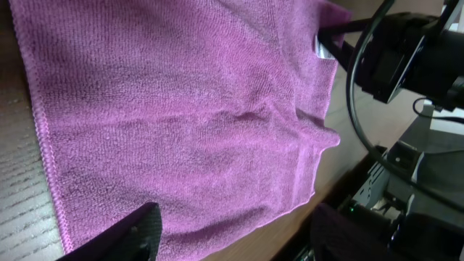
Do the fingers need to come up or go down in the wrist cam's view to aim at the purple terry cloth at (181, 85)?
Up.
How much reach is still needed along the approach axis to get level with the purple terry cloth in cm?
9.9 cm.
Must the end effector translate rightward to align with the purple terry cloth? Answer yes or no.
No.
